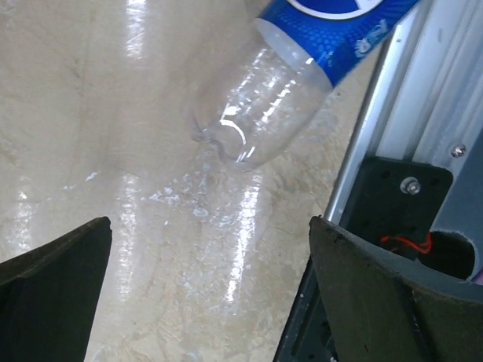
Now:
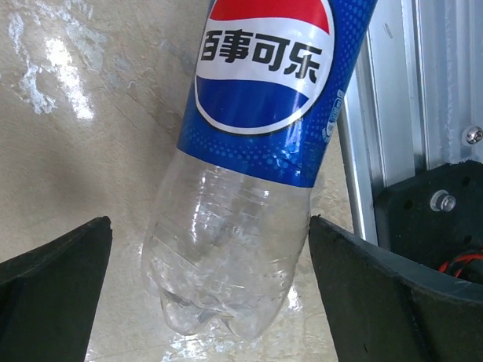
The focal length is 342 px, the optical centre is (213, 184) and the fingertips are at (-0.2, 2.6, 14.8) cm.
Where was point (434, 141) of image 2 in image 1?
[428, 141]
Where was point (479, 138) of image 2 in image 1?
[461, 154]
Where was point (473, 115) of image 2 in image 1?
[466, 135]
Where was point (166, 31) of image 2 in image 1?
out of view
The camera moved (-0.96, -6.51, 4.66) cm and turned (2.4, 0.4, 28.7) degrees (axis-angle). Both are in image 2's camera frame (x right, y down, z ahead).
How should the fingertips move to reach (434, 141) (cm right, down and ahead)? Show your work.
Same point in image 1: (428, 141)
Lens distortion: small
Corrected for the turn = (428, 141) rotated by (-2.4, -0.4, -28.7) degrees = (380, 59)
Shift in y = 59 - 141 = -82 px
Pixels from centre = 59 - 184 = -125 px
Depth = (focal length · move down - pixels from centre · move ahead) / shift = (342 · (-6.51) - (-125) · 4.66) / (-82) = (-2226.42 - (-582.5)) / (-82) = -1643.92 / (-82) = 20.0 cm
Right of the camera ≈ 13.1 cm
Down from the camera ≈ -2.6 cm
Offset = (right, down, depth) - fingertips = (13.1, -2.6, 20.0) - (-0.2, 2.6, 14.8) = (13.3, -5.2, 5.2) cm
If I closed now, would that point be between the fingertips? no
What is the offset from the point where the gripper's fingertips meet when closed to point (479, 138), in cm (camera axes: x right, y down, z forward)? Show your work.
Same point in image 1: (461, 154)
Lens distortion: small
Corrected for the turn = (461, 154) rotated by (-2.4, -0.4, -28.7) degrees = (414, 55)
Shift in y = 55 - 138 = -83 px
Pixels from centre = 55 - 184 = -129 px
Depth = (focal length · move down - pixels from centre · move ahead) / shift = (342 · (-6.51) - (-129) · 4.66) / (-83) = (-2226.42 - (-601.14)) / (-83) = -1625.28 / (-83) = 19.6 cm
Right of the camera ≈ 15.5 cm
Down from the camera ≈ -2.7 cm
Offset = (right, down, depth) - fingertips = (15.5, -2.7, 19.6) - (-0.2, 2.6, 14.8) = (15.7, -5.3, 4.8) cm
If I closed now, would that point be between the fingertips? no
